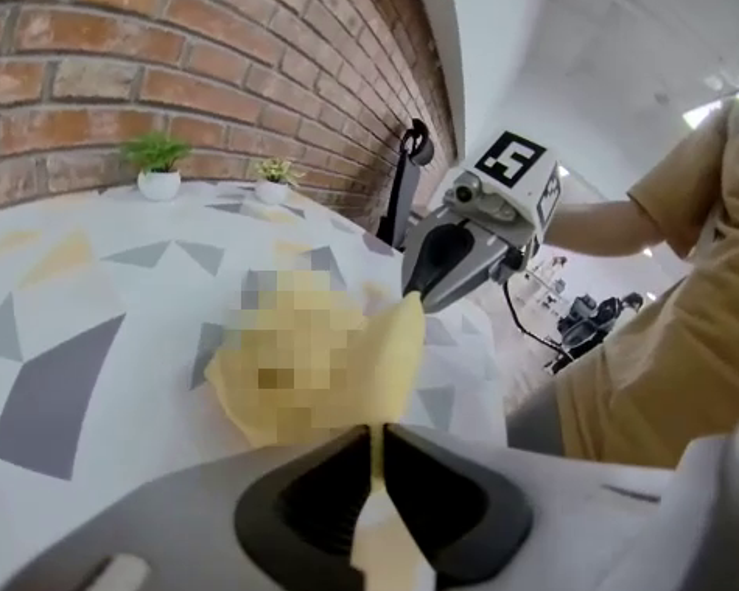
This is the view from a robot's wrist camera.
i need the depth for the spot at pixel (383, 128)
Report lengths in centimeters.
81.2 centimeters
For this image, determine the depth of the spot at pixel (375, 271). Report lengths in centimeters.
38.1 centimeters
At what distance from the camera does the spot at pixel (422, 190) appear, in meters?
1.970 meters
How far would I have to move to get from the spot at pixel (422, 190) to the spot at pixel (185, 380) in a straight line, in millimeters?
2179 millimeters
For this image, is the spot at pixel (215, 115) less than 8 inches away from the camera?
no
